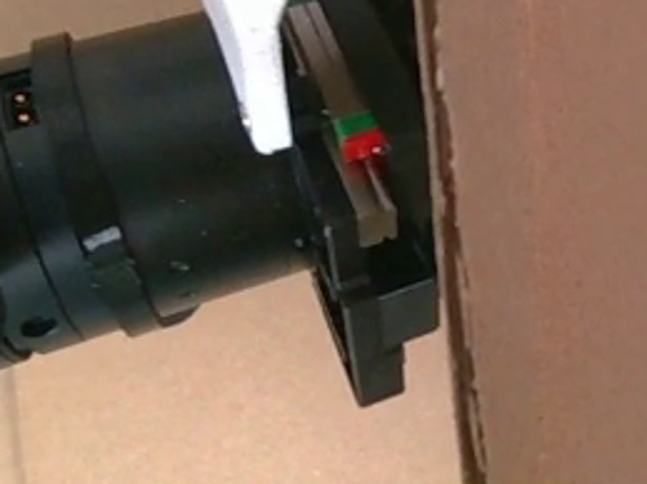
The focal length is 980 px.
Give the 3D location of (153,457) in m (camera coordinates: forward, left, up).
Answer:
(0.304, 0.047, -0.062)

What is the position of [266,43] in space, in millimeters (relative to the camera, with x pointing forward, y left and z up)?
(159, 9, 32)

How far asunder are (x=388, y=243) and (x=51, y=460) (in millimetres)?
176

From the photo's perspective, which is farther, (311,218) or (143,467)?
(143,467)

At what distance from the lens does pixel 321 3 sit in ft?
0.605

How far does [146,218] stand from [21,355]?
3.7cm

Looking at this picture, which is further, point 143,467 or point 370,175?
point 143,467

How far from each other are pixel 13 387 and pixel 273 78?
0.186 metres

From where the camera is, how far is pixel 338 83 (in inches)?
6.89

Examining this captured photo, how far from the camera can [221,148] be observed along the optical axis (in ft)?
0.600

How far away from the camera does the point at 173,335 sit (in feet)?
0.969

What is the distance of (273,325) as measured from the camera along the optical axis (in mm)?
284

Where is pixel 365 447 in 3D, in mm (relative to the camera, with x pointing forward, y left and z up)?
(279, -13, -57)

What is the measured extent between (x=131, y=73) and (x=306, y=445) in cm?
13.7

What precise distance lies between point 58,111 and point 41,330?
0.132 feet

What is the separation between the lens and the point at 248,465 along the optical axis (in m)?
0.293

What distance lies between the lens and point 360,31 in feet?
0.585

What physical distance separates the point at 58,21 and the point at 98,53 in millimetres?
119

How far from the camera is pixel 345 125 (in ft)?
0.557

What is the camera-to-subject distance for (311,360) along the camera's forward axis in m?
0.281
